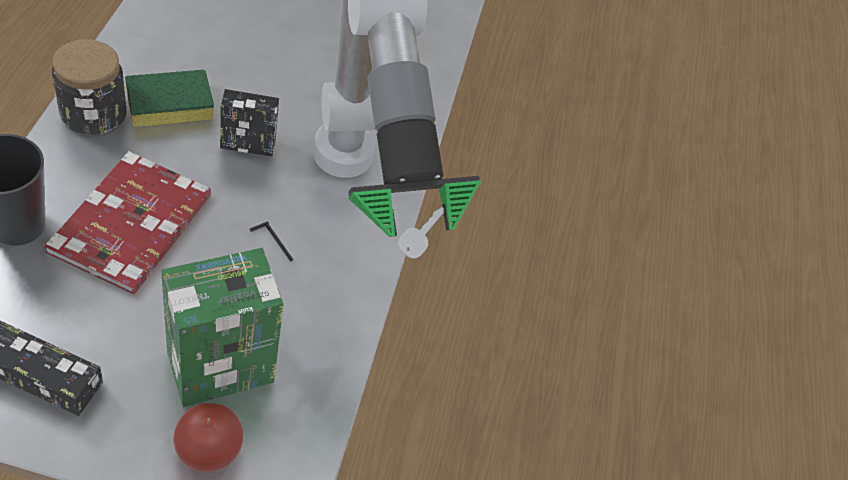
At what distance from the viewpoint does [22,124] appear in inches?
87.52

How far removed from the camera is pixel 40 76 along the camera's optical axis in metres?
2.322

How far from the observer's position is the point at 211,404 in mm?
943

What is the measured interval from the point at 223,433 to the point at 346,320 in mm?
228

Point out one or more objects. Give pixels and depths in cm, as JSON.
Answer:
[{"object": "sponge", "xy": [169, 97], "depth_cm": 121.2}, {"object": "hex key", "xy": [274, 236], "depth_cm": 114.2}]

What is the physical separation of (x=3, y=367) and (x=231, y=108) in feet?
1.340

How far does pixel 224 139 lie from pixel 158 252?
0.191 metres

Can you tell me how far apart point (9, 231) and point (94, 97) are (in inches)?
7.79

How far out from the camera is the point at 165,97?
1.211 m

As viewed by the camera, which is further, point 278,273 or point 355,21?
point 278,273

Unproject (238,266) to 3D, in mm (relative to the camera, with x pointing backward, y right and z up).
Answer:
(-914, -184, -26)

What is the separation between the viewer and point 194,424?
0.919 m

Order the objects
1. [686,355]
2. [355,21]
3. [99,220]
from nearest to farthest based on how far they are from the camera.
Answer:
1. [355,21]
2. [99,220]
3. [686,355]

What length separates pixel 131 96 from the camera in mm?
1201

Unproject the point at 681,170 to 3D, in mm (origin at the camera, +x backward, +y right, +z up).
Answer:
(-2552, 712, 192)

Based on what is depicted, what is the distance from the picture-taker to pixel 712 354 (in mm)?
2201

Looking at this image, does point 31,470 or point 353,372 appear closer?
point 31,470

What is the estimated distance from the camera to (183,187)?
3.772ft
